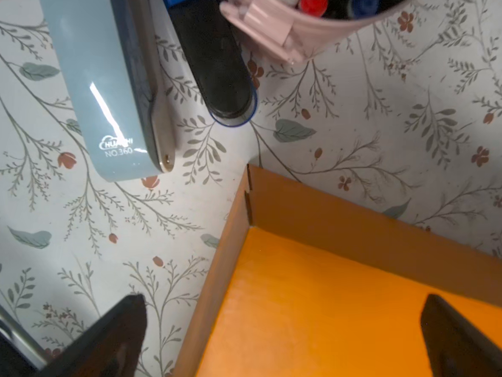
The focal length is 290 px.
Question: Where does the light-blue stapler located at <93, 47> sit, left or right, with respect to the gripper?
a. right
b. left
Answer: b. left

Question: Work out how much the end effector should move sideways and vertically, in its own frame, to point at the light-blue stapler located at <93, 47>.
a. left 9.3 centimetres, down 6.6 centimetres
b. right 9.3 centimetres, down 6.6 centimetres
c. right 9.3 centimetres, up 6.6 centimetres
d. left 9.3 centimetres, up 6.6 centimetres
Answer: d. left 9.3 centimetres, up 6.6 centimetres

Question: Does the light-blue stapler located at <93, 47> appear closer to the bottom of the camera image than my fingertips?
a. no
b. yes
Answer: a. no

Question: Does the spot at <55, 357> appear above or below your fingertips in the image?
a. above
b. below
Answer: b. below

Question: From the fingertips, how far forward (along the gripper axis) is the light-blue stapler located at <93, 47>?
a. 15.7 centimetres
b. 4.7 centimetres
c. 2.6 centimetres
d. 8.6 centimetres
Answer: d. 8.6 centimetres

